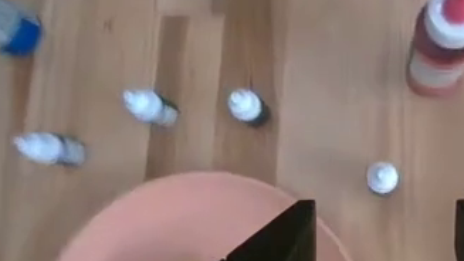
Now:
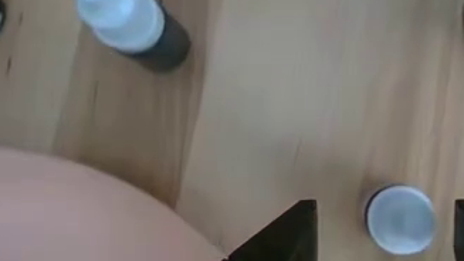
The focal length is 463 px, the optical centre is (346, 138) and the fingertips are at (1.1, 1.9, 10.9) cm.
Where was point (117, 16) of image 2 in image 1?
[244, 106]
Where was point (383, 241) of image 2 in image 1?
[375, 186]
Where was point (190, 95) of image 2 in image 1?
[274, 136]
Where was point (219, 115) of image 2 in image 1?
[289, 144]
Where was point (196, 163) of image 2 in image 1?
[282, 169]
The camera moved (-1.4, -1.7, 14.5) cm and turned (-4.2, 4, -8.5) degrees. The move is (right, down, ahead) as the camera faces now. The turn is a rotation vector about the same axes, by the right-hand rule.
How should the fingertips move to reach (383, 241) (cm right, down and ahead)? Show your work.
Same point in image 1: (375, 186)
Lens distortion: small
With the camera's turn undone = (375, 186) rotated by (4.2, -4, 8.5) degrees = (338, 153)
Shift in y = 153 - 241 = -88 px
Pixels from centre = 153 - 138 = 15 px
Depth = (focal length · move down - pixels from centre · move ahead) / shift = (463 · (-1.7) - 15 · 14.5) / (-88) = (-787.1 - 217.5) / (-88) = -1004.6 / (-88) = 11.4 cm
Right of the camera = (x - centre x) · depth / focal length = (383 - 346) · 11.4 / 463 = 0.9 cm
Down from the camera = (y - centre y) · depth / focal length = (241 - 138) · 11.4 / 463 = 2.5 cm
Offset = (right, down, depth) - fingertips = (0.9, 2.5, 11.4) - (1.1, 1.9, 10.9) = (-0.2, 0.6, 0.5) cm
If I closed now, would that point be between the fingertips? yes
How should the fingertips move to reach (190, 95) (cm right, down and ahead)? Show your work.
Same point in image 1: (274, 136)
Lens distortion: small
With the camera's turn undone = (274, 136) rotated by (4.2, -4, 8.5) degrees = (244, 89)
Shift in x = 244 - 190 = 54 px
Pixels from centre = 244 - 346 = -102 px
Depth = (focal length · move right - pixels from centre · move ahead) / shift = (463 · (-1.4) - (-102) · 14.5) / 54 = (-648.2 - (-1479)) / 54 = 830.8 / 54 = 15.4 cm
Right of the camera = (x - centre x) · depth / focal length = (190 - 346) · 15.4 / 463 = -5.2 cm
Down from the camera = (y - centre y) · depth / focal length = (95 - 138) · 15.4 / 463 = -1.4 cm
Offset = (right, down, depth) - fingertips = (-5.2, -1.4, 15.4) - (1.1, 1.9, 10.9) = (-6.3, -3.3, 4.5) cm
If I closed now, would that point be between the fingertips? no
